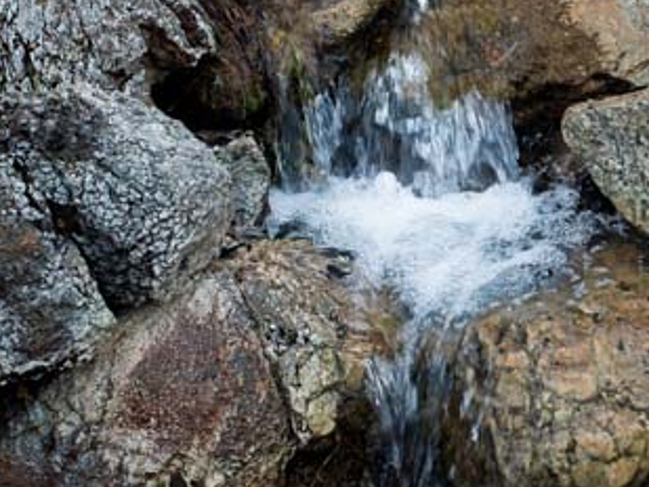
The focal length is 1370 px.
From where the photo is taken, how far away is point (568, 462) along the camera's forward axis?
5129 millimetres

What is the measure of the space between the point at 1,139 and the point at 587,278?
7.99ft

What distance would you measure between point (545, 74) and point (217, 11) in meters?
1.65

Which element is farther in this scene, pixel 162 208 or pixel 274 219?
pixel 274 219

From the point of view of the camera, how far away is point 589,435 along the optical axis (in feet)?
16.8

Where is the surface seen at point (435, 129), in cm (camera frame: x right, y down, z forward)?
(55, -57, 679)

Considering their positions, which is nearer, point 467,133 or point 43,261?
point 43,261

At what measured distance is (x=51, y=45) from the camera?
5.85 metres

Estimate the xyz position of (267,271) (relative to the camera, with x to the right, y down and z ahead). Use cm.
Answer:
(-23, 12, 571)

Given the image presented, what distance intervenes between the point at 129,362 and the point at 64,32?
58.6 inches

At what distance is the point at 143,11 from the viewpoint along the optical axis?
20.1 ft

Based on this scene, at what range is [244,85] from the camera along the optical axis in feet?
21.8

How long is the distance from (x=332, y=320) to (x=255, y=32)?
1.82 meters

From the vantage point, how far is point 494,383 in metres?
5.38

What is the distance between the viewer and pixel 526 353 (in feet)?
17.6

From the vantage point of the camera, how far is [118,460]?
526cm

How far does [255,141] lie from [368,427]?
1.56 metres

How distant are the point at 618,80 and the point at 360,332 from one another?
6.30 ft

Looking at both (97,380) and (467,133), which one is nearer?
(97,380)

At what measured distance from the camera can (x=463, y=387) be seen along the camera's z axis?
551cm

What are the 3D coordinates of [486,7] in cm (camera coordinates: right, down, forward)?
(82, -119, 687)
